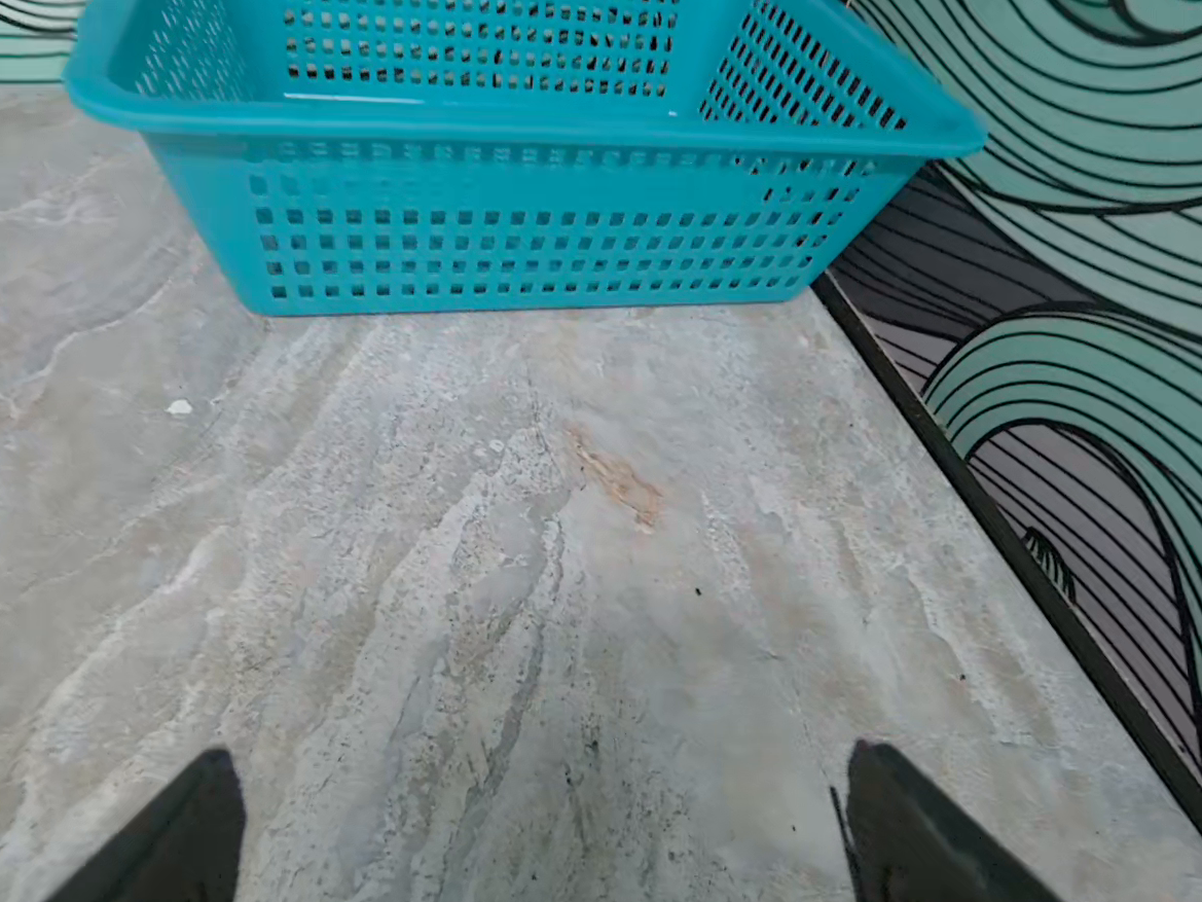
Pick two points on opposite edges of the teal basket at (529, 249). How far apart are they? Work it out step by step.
Actual size ≈ 32.0 cm
Opposite edges: (65, 77), (918, 168)
Apparent size = √((918 - 65)² + (168 - 77)²) = 858 px
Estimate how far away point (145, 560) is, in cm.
22.7
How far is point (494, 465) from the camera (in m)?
0.274
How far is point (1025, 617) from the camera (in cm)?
26.4
